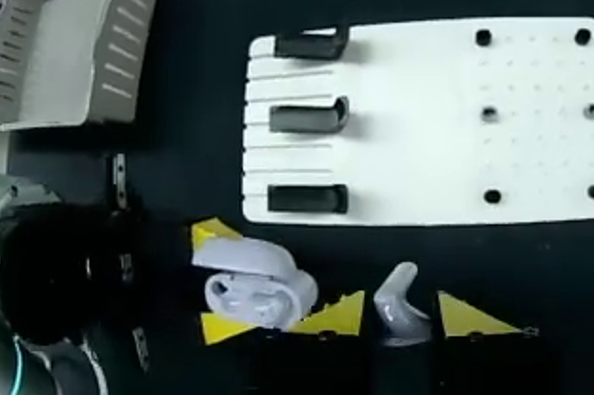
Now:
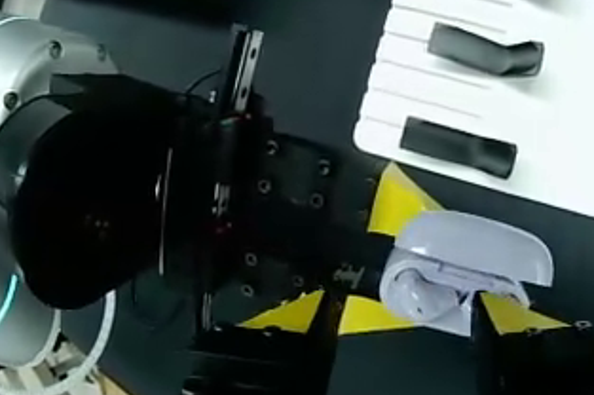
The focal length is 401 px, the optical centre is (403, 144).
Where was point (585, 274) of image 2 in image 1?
[465, 276]
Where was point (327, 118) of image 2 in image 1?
[224, 203]
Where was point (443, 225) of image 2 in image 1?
[215, 244]
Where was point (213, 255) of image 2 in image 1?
[125, 303]
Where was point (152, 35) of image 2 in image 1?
[92, 168]
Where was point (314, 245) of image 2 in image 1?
[180, 284]
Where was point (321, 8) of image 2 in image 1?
[201, 118]
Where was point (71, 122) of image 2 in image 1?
[23, 227]
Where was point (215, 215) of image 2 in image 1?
[122, 276]
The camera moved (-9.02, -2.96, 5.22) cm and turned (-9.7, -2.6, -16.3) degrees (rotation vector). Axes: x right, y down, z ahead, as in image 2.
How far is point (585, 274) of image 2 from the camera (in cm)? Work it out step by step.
Match in image 1: (465, 276)
Lens distortion: too large to triangulate
Depth by eye ≈ 25.1 cm
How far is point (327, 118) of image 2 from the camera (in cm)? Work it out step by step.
Match in image 1: (224, 203)
Lens distortion: too large to triangulate
Depth by eye ≈ 28.2 cm
